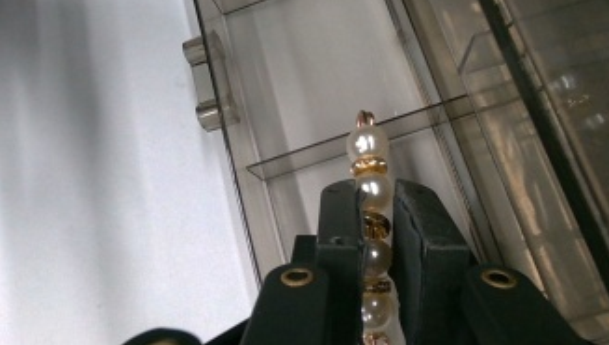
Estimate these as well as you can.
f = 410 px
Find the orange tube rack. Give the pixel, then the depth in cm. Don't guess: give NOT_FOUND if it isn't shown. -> NOT_FOUND
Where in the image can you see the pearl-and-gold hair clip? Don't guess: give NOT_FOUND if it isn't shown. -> (369,206)
